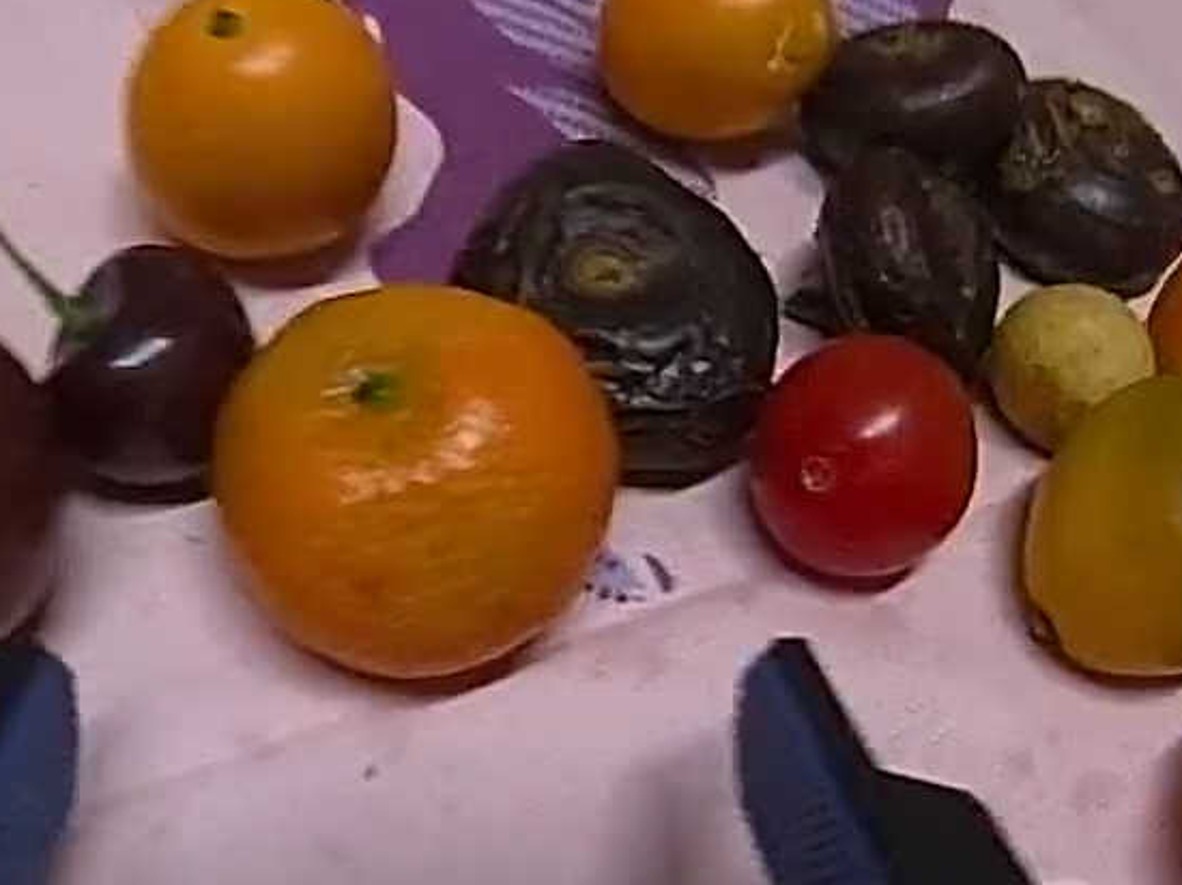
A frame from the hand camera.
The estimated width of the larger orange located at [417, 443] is 4.2 cm.
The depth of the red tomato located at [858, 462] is 14.8 cm.
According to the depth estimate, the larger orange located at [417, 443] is 13.0 cm from the camera.
